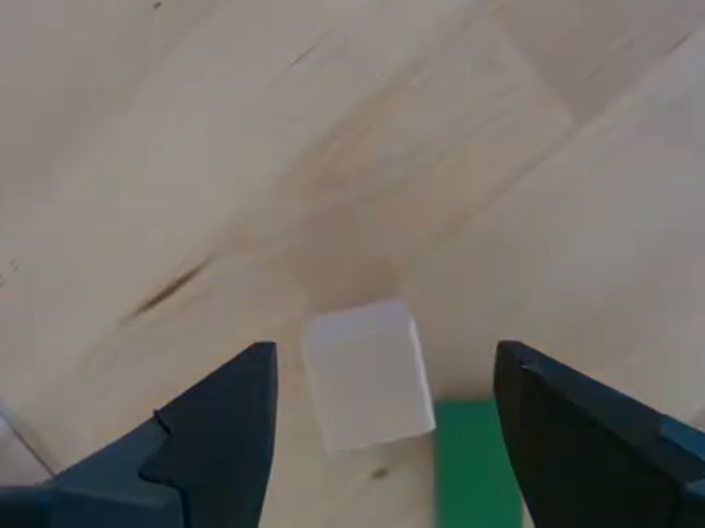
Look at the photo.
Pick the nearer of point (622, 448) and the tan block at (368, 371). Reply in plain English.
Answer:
I'd say point (622, 448).
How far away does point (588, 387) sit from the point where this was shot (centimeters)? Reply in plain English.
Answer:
Close to 8.5 cm.
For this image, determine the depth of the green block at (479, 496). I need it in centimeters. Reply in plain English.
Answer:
Maybe 19.1 cm.
